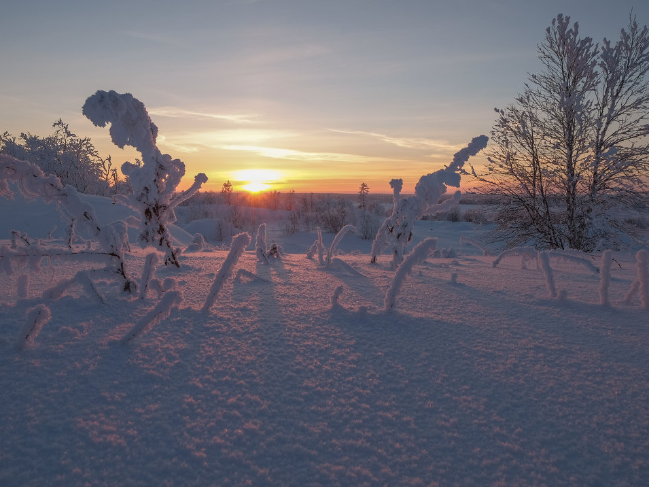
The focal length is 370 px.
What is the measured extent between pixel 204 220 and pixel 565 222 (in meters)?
11.0

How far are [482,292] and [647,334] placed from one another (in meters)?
0.77

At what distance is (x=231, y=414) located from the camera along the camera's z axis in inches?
34.5

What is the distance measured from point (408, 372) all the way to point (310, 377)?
293 mm

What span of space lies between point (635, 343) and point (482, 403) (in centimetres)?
83

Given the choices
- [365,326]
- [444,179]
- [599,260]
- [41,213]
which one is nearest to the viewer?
[365,326]

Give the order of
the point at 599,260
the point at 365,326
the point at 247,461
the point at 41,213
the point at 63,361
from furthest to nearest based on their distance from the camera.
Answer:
the point at 41,213 > the point at 599,260 > the point at 365,326 > the point at 63,361 > the point at 247,461

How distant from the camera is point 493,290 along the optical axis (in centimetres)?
222

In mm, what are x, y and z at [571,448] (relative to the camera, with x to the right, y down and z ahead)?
(528, 440, 824)

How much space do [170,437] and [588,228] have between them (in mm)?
8277

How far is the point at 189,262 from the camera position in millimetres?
2925

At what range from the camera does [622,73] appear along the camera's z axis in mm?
6874

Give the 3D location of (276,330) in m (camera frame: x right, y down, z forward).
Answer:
(-0.19, 0.33, 1.41)

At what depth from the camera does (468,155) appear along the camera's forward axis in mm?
2650

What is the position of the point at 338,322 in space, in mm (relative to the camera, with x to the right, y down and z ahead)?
(55, 325, 1541)

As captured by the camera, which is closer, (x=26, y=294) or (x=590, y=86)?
(x=26, y=294)

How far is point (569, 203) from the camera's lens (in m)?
7.14

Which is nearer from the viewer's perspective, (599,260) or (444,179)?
(444,179)

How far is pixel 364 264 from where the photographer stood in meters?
3.32

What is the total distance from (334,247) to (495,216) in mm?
6264

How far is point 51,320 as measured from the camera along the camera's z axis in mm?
1336

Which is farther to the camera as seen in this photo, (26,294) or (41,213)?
(41,213)

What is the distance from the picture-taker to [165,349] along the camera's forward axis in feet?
3.86
